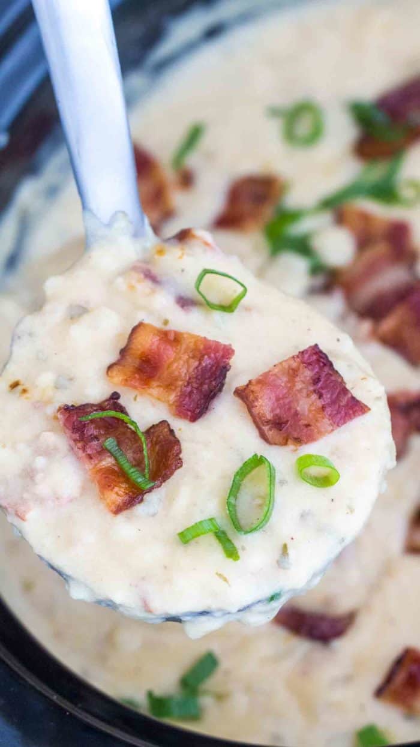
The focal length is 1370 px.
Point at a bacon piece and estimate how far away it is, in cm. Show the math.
Location: (300, 399)
Opposite edges: (246, 405), (365, 405)
Size in pixels = 365 − 246 = 119 px
Actual size ≈ 2.6 cm
Depth = focal length × actual size / size in pixels = 1370 × 2.6 / 119 = 29.9 cm
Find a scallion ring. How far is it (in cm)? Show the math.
Location: (237, 489)
Opposite edges: (244, 533), (257, 454)
Size in pixels = √((257 − 244)² + (533 − 454)²) = 80 px
Actual size ≈ 1.7 cm
Depth = focal length × actual size / size in pixels = 1370 × 1.7 / 80 = 29.1 cm
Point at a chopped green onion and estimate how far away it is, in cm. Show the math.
Location: (370, 185)
Opposite edges: (318, 207), (399, 170)
Size in pixels = √((399 − 318)² + (207 − 170)²) = 89 px
Actual size ≈ 2.9 cm
Depth = focal length × actual size / size in pixels = 1370 × 2.9 / 89 = 44.6 cm
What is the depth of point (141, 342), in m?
0.300
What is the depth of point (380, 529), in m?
0.387
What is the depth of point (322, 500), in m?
0.297
